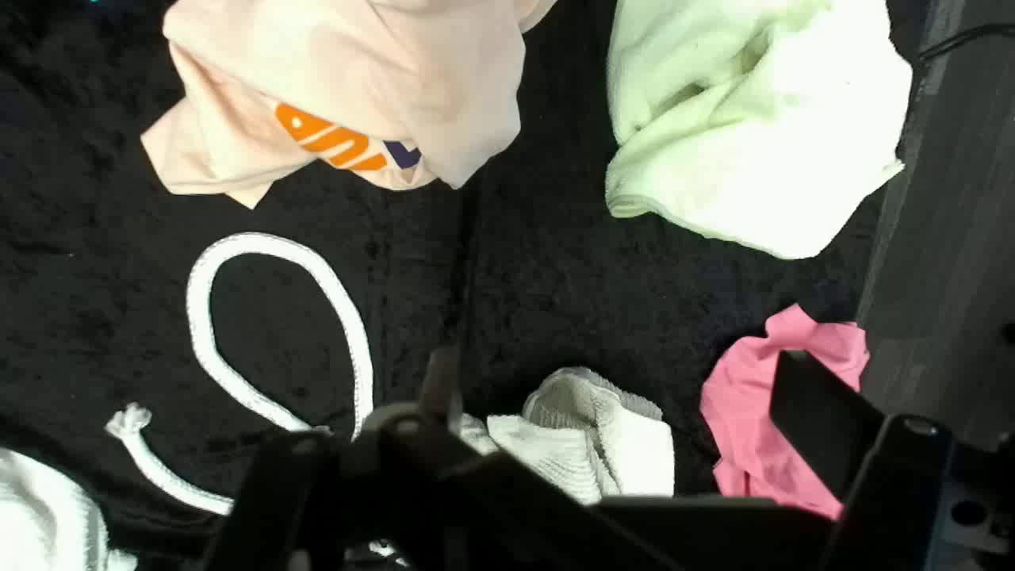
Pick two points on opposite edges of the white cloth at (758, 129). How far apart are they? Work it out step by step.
Actual size ≈ 21.5 cm
Opposite edges: (614, 129), (901, 129)
Apparent size = 901 - 614 = 287 px
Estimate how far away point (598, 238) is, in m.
0.442
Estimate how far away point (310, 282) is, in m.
0.416
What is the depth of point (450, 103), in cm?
30.6
